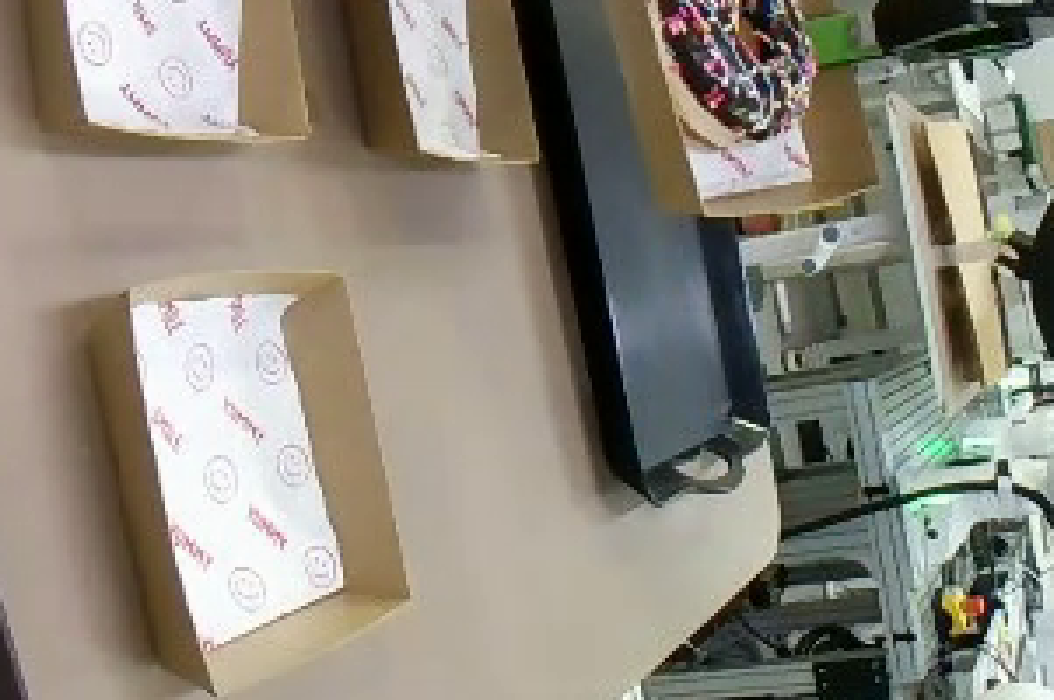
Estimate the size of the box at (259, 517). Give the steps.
Actual span: about 15.6 cm
Endpoints: (209, 275), (290, 666)
Apparent span = sqrt((290 - 209)^2 + (666 - 275)^2) = 399 px
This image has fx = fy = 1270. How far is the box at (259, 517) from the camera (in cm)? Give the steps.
Depth = focal length * actual span / apparent span = 1270 * 15.6 / 399 = 49.7 cm
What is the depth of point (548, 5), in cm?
75.0
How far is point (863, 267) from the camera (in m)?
2.809
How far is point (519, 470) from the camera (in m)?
0.693
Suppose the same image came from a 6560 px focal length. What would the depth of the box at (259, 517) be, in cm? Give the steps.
Depth = focal length * actual span / apparent span = 6560 * 15.6 / 399 = 256.5 cm
